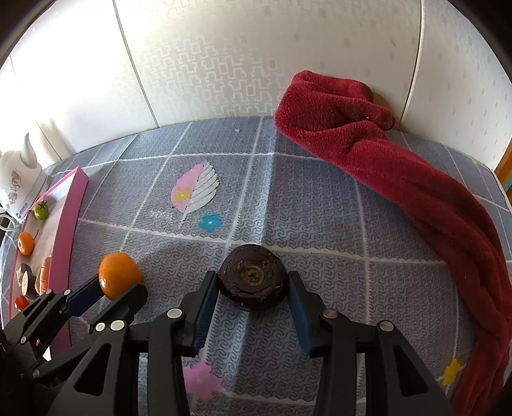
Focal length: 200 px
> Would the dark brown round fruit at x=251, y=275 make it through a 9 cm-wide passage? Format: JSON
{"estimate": true}
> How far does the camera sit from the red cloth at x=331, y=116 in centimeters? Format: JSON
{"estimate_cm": 13.8}
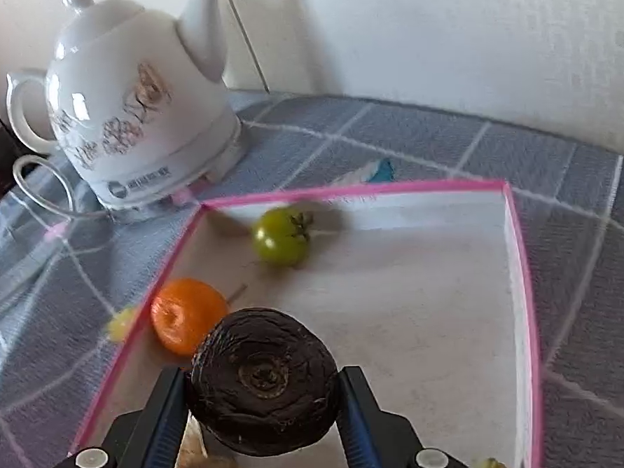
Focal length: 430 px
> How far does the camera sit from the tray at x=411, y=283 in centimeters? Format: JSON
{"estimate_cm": 20.8}
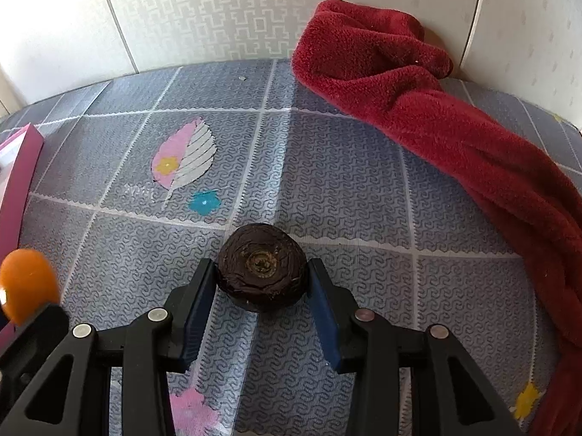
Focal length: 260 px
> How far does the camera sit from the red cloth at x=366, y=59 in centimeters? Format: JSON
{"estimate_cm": 13.7}
